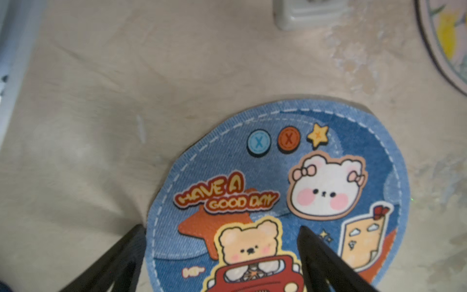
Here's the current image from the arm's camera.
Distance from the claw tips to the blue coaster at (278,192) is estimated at 3.7 centimeters.
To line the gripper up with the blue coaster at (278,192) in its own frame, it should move 2.7 centimeters to the right and 2.4 centimeters up.
